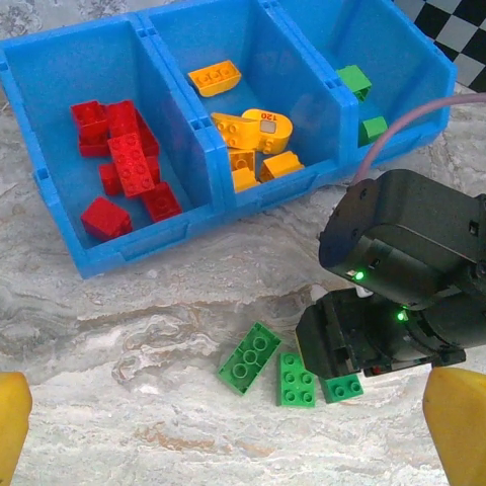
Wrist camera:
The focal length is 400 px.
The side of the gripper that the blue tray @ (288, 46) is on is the right.
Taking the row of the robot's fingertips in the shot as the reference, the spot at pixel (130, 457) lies below it.
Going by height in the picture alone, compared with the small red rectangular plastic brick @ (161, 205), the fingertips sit lower.
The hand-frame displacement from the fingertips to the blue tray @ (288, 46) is 70 millimetres right, 81 millimetres up and 423 millimetres forward.
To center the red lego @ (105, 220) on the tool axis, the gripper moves 120 millimetres left and 81 millimetres down.
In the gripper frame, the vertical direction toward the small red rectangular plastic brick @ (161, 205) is down.
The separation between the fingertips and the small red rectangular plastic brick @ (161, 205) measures 355 millimetres.
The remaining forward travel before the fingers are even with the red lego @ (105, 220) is 304 millimetres.
